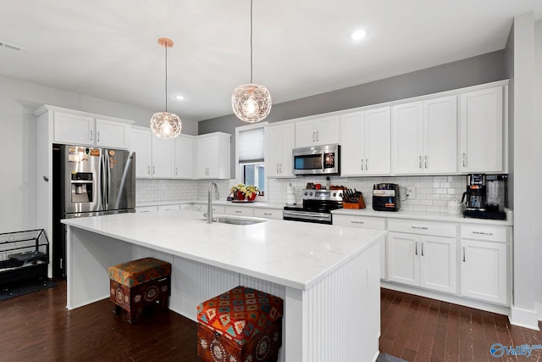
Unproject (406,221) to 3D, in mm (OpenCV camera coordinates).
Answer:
(1544, 465, 3096)

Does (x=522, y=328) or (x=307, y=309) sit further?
(x=522, y=328)

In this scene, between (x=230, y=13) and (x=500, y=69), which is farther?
(x=500, y=69)

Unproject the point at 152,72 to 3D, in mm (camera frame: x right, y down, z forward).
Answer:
(-1578, -1438, 3592)

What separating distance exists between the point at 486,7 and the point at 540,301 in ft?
9.04

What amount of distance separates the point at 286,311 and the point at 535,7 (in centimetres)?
321

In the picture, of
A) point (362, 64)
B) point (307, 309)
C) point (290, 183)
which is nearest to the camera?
point (307, 309)

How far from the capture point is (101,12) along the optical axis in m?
2.33

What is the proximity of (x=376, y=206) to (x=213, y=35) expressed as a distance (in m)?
2.74

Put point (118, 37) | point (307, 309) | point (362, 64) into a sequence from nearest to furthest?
1. point (307, 309)
2. point (118, 37)
3. point (362, 64)

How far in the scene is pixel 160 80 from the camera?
12.6ft

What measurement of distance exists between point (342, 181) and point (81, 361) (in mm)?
3561

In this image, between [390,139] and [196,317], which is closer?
[196,317]

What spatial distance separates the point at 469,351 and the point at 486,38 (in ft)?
9.67

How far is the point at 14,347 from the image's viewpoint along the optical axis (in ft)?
6.91

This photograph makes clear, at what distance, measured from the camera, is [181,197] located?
6039 mm

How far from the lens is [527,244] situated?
241 cm

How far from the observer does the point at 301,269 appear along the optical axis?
1192 mm

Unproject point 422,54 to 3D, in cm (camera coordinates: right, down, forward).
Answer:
(174, -145, 312)

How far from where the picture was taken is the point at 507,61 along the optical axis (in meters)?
2.83

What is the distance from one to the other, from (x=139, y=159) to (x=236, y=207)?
2.02 m

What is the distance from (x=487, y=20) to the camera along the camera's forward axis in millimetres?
2492

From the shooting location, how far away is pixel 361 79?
3852mm
